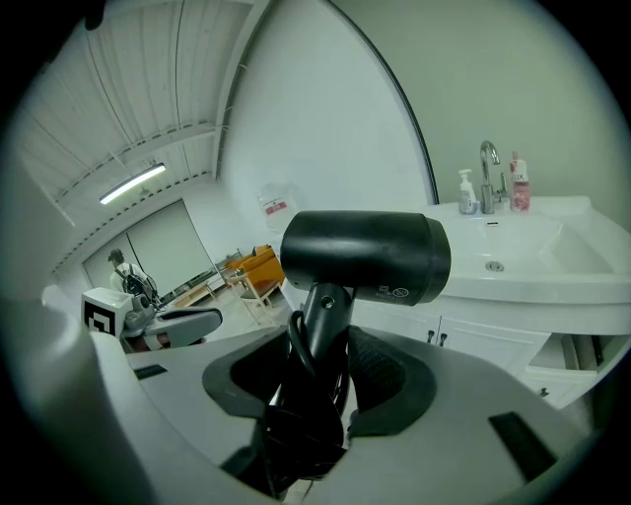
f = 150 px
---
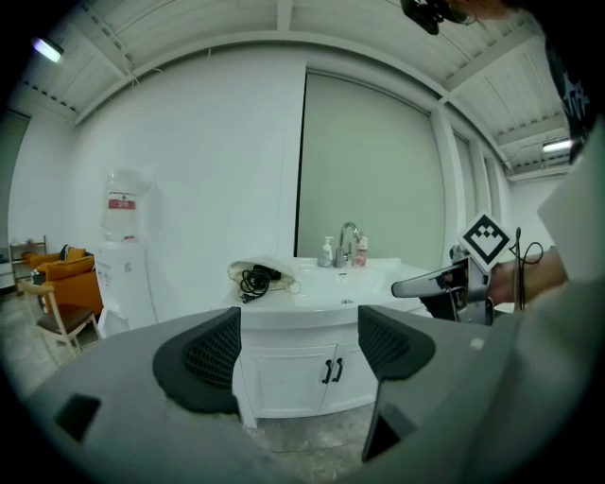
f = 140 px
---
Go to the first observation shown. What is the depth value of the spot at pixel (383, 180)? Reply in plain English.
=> Seen from the camera, the spot at pixel (383, 180) lies at a depth of 69.5 centimeters.
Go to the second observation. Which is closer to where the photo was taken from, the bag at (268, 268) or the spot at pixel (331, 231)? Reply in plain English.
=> Between the bag at (268, 268) and the spot at pixel (331, 231), the one closer to the camera is the bag at (268, 268).
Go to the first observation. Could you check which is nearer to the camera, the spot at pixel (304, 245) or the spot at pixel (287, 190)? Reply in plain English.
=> Between the spot at pixel (304, 245) and the spot at pixel (287, 190), the one that comes first in depth is the spot at pixel (304, 245).
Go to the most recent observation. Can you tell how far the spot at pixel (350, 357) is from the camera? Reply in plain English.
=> The spot at pixel (350, 357) lies at roughly 38.4 centimeters from the camera.
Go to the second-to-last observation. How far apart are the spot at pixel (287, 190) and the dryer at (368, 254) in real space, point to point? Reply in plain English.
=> The spot at pixel (287, 190) and the dryer at (368, 254) are 141.6 centimeters apart.
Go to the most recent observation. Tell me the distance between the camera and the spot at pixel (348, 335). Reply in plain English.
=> The spot at pixel (348, 335) lies at roughly 36.8 centimeters from the camera.
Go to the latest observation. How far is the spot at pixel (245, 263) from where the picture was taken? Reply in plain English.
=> The spot at pixel (245, 263) has a depth from the camera of 48.1 centimeters.
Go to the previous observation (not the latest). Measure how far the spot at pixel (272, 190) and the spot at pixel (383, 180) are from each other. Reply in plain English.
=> The direct distance between the spot at pixel (272, 190) and the spot at pixel (383, 180) works out to 97.9 centimeters.
